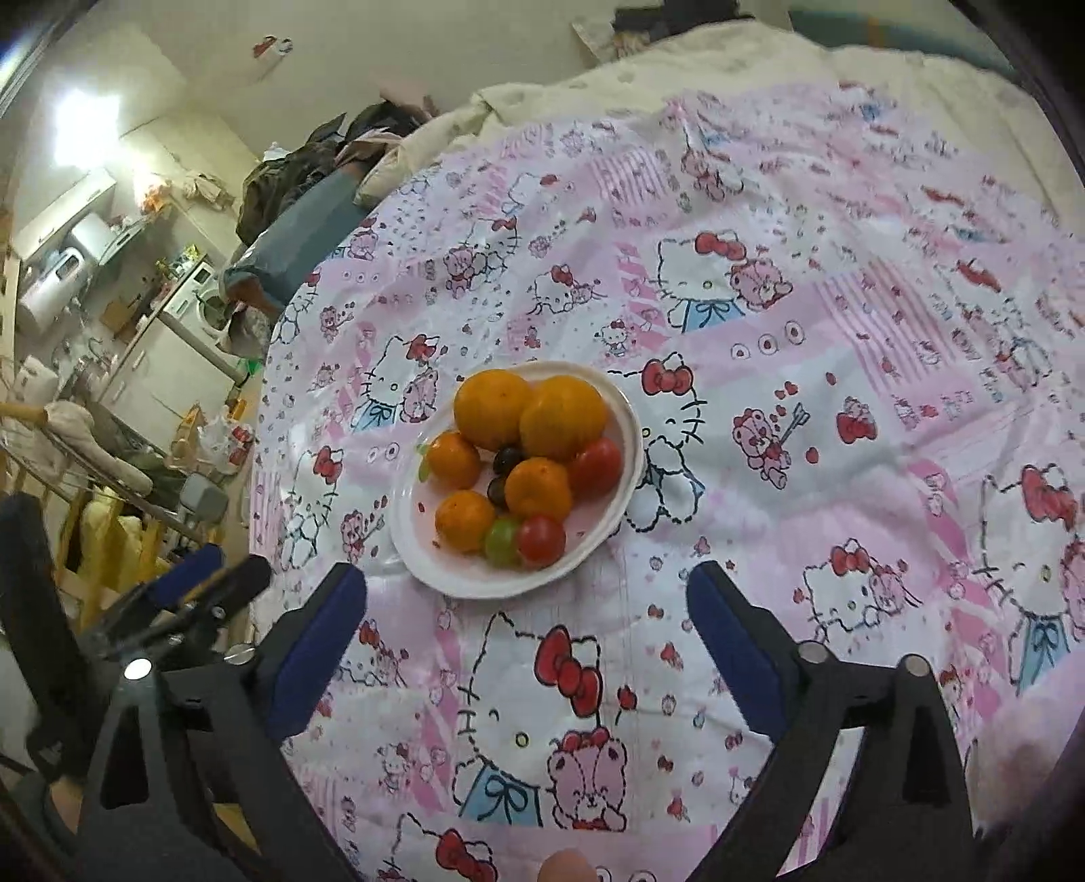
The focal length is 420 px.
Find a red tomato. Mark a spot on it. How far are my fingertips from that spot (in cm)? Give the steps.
Where the fingertips would meet: pixel (528, 567), depth ~ 12.9 cm
Red tomato: pixel (597, 467), depth ~ 25.4 cm
Ahead = object depth - fingertip depth = 25.4 - 12.9 = 12.5 cm
Right of the fingertips ~ 4.3 cm
Down from the fingertips ~ -2.7 cm
Straight-line distance = sqrt(ahead**2 + right**2 + down**2) = sqrt(12.5**2 + 4.3**2 + (-2.7)**2) = 13.5 cm
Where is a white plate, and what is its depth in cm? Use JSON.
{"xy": [454, 574], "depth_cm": 26.8}
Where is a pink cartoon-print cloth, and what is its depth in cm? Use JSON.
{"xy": [838, 326], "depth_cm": 22.3}
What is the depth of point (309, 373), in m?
0.505
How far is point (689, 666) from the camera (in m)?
0.181
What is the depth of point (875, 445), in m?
0.185
